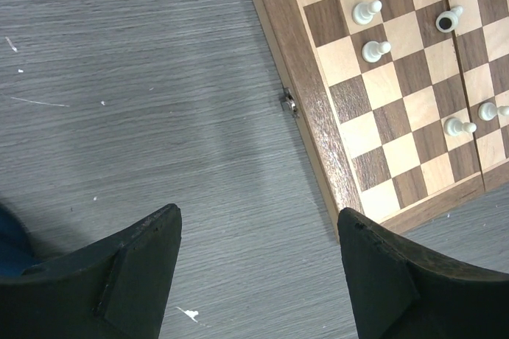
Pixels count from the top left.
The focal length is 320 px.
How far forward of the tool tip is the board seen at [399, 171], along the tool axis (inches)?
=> About 3.7 in.
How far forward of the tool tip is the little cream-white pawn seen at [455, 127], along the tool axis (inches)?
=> About 4.8 in.
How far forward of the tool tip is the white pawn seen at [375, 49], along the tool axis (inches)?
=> About 5.8 in.
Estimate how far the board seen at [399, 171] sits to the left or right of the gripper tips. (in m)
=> Right by 0.120 m.
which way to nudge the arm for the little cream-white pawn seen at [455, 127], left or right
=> Right.
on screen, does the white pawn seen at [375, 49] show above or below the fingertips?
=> Above.
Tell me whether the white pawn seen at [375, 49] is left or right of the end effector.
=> Right.
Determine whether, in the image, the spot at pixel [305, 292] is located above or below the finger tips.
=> Below.
